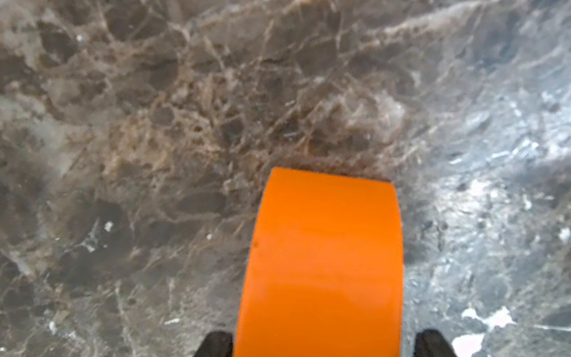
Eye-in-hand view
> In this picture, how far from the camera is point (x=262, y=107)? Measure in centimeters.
~10.2 cm
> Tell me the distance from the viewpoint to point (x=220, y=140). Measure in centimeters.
~10.7 cm
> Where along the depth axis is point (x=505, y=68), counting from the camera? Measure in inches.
~3.5 in
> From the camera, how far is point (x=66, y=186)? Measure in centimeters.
~11.8 cm
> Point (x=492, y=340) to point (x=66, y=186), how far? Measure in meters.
~0.123 m
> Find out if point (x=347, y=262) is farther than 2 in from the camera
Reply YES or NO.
YES
